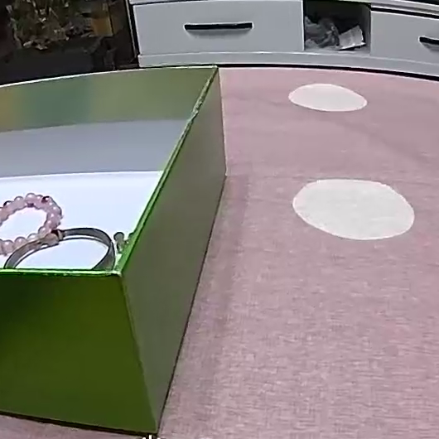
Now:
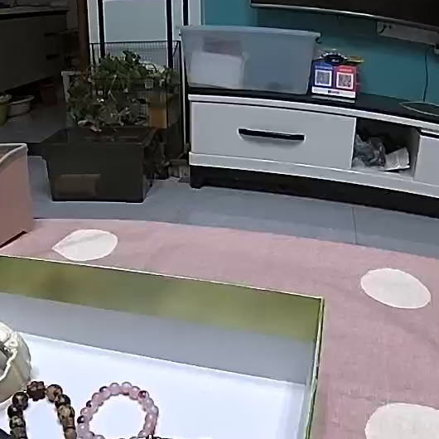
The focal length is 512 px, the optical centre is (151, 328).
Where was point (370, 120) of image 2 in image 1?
[318, 1]
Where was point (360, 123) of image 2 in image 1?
[308, 5]
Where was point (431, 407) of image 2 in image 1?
[370, 181]
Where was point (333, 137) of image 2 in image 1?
[281, 21]
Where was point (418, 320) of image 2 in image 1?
[353, 118]
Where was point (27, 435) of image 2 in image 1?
out of view
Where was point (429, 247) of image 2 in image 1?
hidden
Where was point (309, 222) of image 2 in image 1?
hidden
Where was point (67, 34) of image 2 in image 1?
out of view
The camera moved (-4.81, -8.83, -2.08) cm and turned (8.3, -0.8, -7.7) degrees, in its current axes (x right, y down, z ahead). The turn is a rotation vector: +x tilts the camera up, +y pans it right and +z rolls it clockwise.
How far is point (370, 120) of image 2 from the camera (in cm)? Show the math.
In image 1: (318, 1)
Lens distortion: too large to triangulate
Estimated depth ≈ 163.5 cm
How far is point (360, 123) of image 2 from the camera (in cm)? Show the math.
In image 1: (308, 5)
Lens distortion: too large to triangulate
Estimated depth ≈ 165.1 cm
